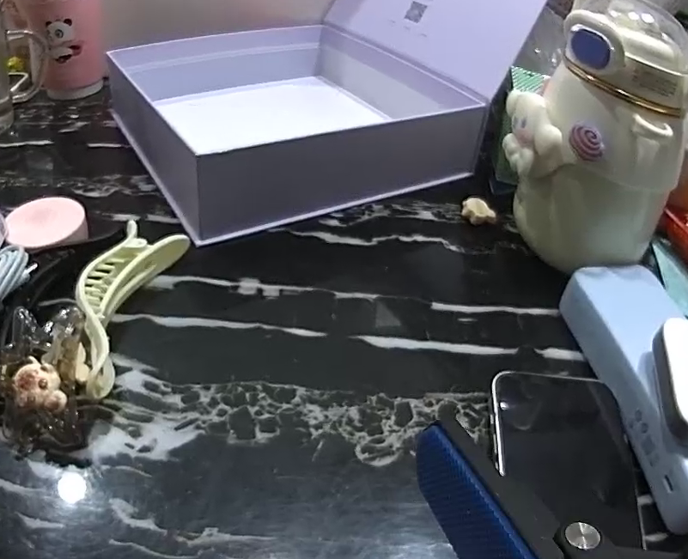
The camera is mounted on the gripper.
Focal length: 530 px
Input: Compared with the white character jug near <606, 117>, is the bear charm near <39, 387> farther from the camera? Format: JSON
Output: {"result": false}
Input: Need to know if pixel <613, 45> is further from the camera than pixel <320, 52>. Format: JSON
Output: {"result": false}
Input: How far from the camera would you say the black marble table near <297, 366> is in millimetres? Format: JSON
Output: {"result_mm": 237}
